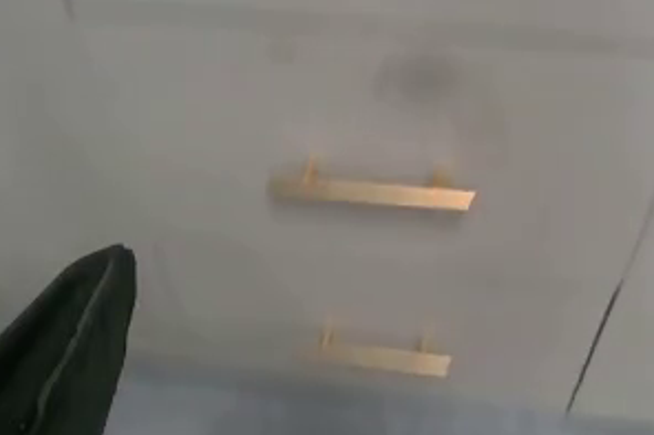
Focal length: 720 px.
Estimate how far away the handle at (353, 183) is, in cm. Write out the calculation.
True size ≈ 15.8 cm
Opposite edges: (279, 178), (473, 193)
Size in pixels = √((473 - 279)² + (193 - 178)²) = 195 px
Depth = focal length × true size / size in pixels = 720 × 15.8 / 195 = 58.3 cm
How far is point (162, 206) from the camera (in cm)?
64.2
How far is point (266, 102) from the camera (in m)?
0.534
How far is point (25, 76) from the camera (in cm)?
53.8
